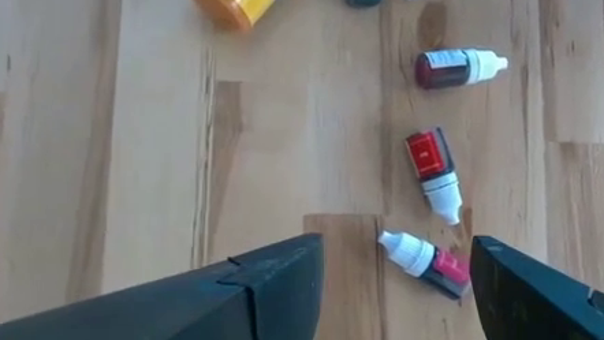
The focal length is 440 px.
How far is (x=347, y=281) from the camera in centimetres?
21.6

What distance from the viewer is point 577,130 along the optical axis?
23.6 cm

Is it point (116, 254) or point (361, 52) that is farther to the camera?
point (361, 52)

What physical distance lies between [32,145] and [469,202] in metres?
0.209

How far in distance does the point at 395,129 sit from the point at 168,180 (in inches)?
4.47

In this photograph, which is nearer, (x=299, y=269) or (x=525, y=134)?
(x=299, y=269)

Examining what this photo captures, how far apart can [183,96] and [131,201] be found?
0.054 m

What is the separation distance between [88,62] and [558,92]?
0.245 meters

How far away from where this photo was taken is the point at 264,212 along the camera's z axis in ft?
0.711

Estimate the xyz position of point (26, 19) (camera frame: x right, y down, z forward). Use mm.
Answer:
(-124, -68, 219)

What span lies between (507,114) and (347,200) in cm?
10.2

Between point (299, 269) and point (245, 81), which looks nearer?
point (299, 269)

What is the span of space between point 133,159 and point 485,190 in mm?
176

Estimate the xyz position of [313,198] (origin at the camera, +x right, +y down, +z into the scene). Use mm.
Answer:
(6, 14, 219)

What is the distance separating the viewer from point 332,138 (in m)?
0.224

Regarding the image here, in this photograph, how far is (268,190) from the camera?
0.218 meters

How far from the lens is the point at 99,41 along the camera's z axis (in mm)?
220

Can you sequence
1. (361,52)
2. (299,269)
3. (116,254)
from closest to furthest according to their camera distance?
(299,269), (116,254), (361,52)

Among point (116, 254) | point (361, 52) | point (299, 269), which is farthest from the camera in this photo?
point (361, 52)

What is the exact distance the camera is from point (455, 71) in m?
0.215

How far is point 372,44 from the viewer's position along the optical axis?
231 millimetres

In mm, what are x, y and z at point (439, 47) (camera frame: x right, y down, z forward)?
(75, -67, 234)

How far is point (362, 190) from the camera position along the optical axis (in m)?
0.222
